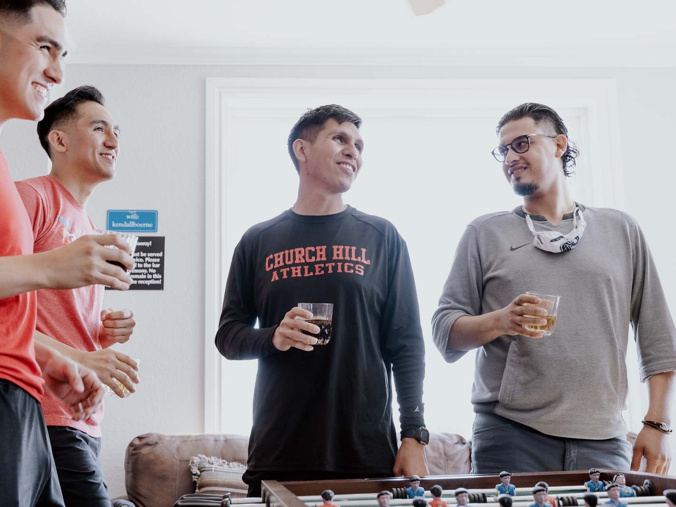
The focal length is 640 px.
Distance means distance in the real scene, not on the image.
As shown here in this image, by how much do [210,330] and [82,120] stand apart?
68.4 inches

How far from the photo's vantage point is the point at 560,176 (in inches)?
83.7

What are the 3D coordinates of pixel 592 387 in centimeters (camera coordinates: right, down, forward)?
(70, 37, 179)

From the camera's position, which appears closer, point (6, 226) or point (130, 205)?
point (6, 226)

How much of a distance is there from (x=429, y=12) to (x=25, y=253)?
4.42 feet

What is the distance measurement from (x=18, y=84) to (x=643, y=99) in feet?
12.6

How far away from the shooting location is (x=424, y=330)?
391cm

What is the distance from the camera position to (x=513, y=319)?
164cm

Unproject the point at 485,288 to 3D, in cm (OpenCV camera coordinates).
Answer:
(45, 11, 197)

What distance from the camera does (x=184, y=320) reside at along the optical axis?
3.62 m

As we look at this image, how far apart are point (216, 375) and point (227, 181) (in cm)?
114

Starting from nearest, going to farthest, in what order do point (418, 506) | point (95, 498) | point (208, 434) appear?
point (418, 506) < point (95, 498) < point (208, 434)

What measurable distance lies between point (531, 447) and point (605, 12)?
9.07ft

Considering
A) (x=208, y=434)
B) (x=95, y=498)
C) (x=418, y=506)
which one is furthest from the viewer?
(x=208, y=434)

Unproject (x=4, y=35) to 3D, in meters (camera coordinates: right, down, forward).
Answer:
(-0.68, -0.44, 1.29)

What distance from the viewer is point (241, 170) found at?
158 inches

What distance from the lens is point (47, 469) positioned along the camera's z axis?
1.25 meters

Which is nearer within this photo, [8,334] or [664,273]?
[8,334]

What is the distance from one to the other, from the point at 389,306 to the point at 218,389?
2012 millimetres

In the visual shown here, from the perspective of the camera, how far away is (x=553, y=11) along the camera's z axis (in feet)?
11.5

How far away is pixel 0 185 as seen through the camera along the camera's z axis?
1.19 m

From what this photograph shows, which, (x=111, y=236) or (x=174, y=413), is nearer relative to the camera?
(x=111, y=236)

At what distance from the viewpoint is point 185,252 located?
368 cm
